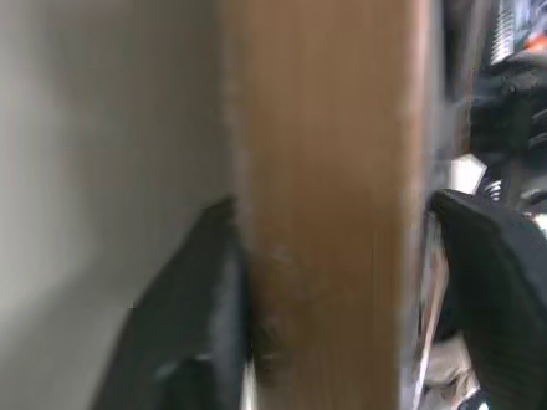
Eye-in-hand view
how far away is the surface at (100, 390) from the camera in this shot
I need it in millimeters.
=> It's about 63mm away.
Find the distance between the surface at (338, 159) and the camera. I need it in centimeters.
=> 6.4cm or so.
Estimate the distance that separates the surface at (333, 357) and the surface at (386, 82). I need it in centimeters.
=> That's roughly 4.3cm.
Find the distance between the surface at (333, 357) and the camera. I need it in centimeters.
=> I'd estimate 7.8cm.
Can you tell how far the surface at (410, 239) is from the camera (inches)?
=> 2.6in, roughly.
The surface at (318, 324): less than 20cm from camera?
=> yep
